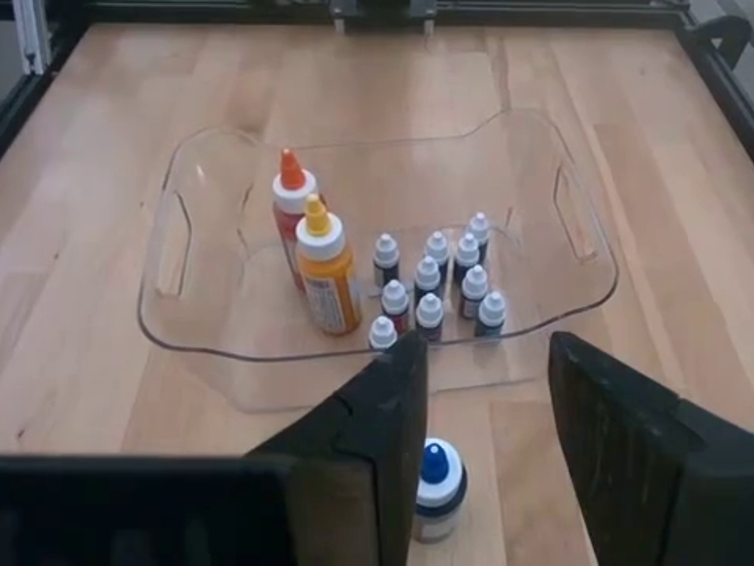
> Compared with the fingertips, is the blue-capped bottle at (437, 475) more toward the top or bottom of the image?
The blue-capped bottle at (437, 475) is nearer the bottom of the image than the fingertips.
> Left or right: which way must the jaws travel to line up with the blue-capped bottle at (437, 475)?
To center on the blue-capped bottle at (437, 475), the arm must translate left.
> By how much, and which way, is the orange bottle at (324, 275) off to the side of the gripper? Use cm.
Laterally, the orange bottle at (324, 275) lies away from the gripper tips by 8.0 cm left.
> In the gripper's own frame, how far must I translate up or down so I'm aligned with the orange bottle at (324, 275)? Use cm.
The up/down move of the end effector in its own frame that lines it up with the orange bottle at (324, 275) is 4.9 cm down.
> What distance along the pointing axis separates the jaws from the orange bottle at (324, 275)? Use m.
Only counting the approach direction, the orange bottle at (324, 275) is forward of the fingertip plane by 0.199 m.
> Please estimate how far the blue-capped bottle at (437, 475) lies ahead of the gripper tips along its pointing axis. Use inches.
Counting only the direction the gripper points, the blue-capped bottle at (437, 475) is ahead of the jaw tips by 3.5 in.
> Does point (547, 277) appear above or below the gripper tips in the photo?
Point (547, 277) appears above the gripper tips in the photo.
